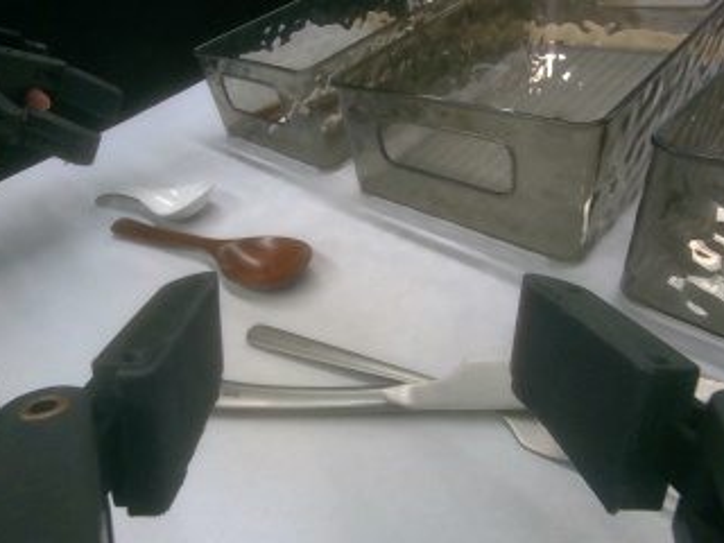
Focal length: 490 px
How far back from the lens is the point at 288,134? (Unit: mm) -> around 367 mm
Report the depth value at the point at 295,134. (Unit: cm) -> around 36.0 cm
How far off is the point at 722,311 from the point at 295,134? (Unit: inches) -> around 10.8 in
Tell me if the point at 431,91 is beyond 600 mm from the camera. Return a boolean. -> false
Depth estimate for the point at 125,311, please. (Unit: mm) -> around 287 mm
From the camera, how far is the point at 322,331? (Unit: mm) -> around 249 mm
